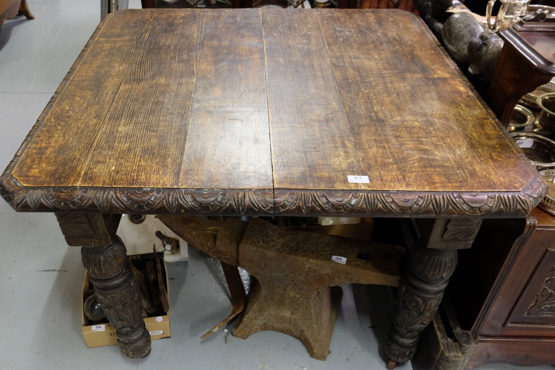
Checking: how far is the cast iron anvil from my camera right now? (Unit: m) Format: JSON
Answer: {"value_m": 1.8}
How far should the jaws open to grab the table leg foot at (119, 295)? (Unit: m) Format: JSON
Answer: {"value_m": 0.1}
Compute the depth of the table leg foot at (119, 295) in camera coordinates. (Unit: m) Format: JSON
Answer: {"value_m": 1.7}
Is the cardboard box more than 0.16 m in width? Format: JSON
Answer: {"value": true}
